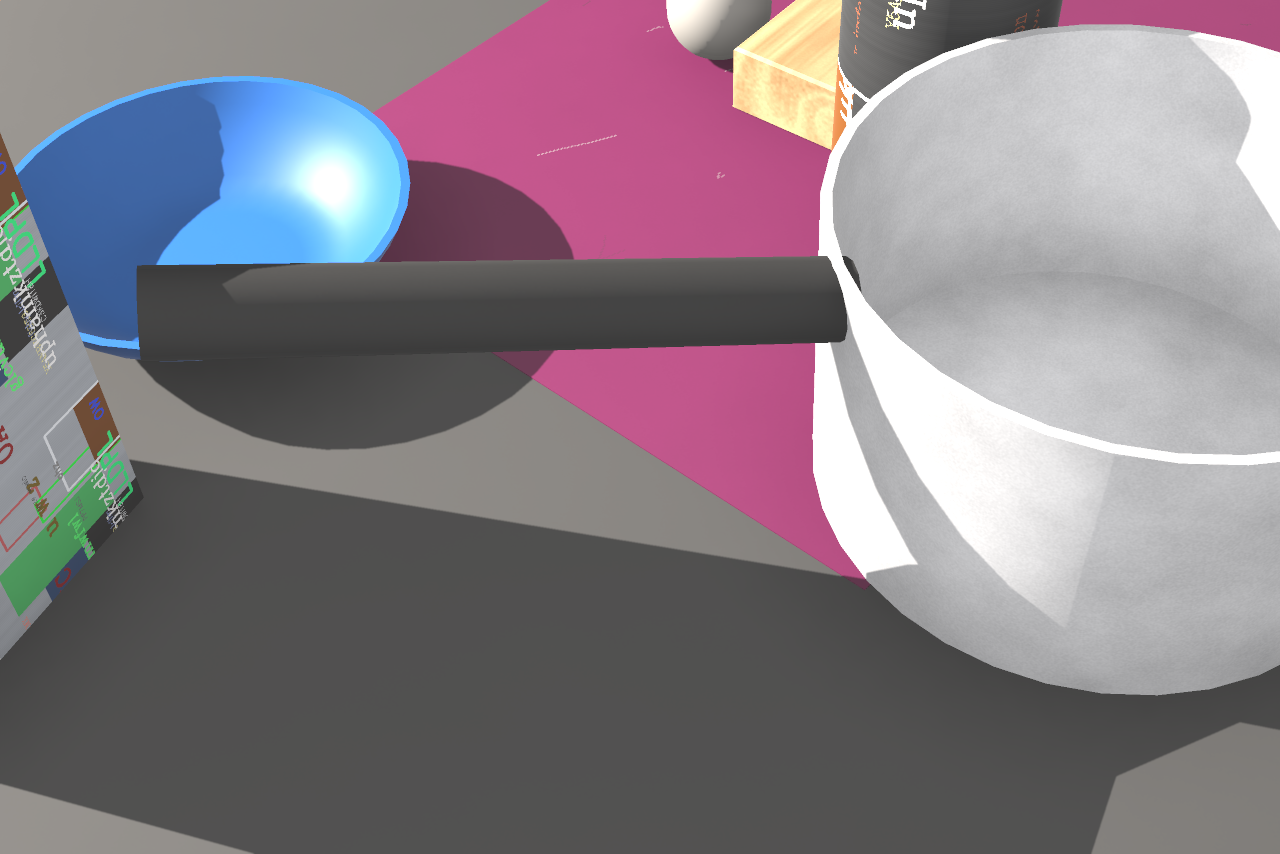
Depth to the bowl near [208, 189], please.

22.6 inches

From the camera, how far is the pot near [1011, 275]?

21.1 inches

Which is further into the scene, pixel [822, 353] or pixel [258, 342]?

pixel [822, 353]

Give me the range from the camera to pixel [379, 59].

25.0 inches

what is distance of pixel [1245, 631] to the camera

16.2 inches

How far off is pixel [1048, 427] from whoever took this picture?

14.4 inches

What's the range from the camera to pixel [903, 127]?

18.4 inches

